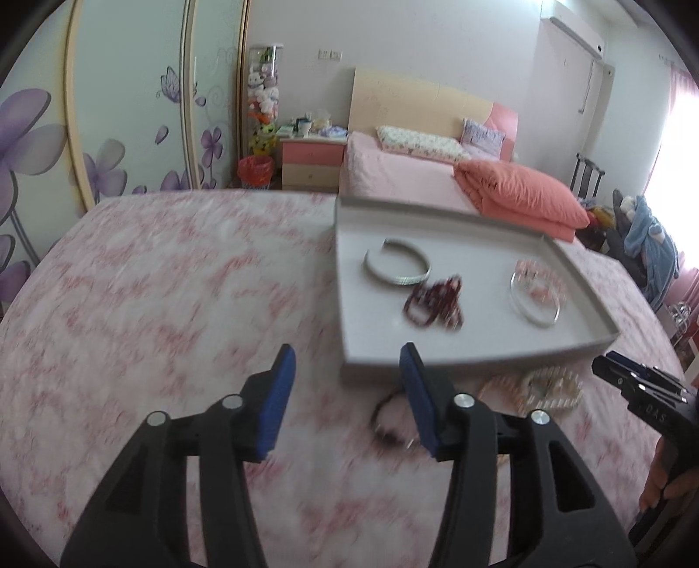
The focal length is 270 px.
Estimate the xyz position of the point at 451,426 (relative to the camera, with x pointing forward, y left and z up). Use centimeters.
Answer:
(6.8, -3.1, -4.2)

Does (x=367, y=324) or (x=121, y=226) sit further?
(x=121, y=226)

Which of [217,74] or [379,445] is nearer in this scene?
[379,445]

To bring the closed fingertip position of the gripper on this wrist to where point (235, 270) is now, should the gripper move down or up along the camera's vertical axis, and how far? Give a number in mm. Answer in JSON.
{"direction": "up", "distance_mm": 48}

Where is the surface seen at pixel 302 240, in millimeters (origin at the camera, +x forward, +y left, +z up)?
(277, 48, 46)

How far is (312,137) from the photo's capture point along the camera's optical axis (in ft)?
5.407

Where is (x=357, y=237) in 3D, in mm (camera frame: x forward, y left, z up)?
(286, -9, 51)

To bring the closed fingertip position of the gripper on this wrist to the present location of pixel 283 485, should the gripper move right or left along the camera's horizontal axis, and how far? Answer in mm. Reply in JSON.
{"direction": "left", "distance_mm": 36}

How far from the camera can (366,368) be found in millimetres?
147

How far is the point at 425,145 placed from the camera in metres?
1.574

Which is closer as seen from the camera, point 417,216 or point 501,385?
point 501,385

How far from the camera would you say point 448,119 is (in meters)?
1.763

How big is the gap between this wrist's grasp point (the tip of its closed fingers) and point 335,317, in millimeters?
79

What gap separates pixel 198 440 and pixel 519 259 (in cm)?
37.9

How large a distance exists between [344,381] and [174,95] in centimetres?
145.8

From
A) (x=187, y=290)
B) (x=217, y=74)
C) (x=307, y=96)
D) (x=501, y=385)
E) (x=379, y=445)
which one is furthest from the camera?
(x=307, y=96)

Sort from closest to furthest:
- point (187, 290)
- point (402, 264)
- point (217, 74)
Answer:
1. point (187, 290)
2. point (402, 264)
3. point (217, 74)

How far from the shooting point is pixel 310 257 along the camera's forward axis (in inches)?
10.17

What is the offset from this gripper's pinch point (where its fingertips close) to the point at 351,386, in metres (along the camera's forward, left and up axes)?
(0.034, -0.002, -0.030)

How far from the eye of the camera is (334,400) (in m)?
0.158

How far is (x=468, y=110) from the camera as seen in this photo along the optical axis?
1696mm

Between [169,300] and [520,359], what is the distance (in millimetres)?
283

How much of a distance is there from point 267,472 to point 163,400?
3.29 inches

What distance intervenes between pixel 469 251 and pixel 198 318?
0.297 metres

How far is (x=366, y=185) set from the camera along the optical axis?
115.5 cm

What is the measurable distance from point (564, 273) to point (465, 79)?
2.194 m

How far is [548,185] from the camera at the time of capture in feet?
3.353
